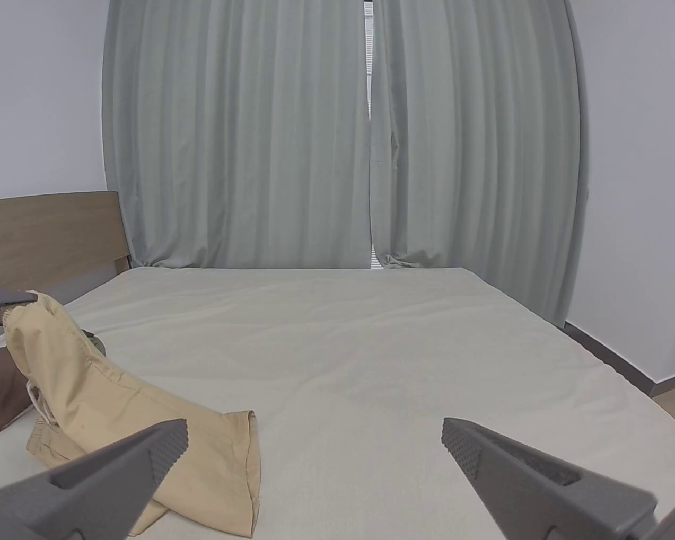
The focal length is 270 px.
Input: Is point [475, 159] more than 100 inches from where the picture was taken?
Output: no
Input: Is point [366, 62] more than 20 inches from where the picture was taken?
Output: yes
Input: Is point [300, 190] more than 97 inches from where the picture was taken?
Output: no
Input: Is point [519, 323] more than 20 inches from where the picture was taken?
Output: yes
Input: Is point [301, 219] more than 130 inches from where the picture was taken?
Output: no
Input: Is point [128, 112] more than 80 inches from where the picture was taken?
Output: no
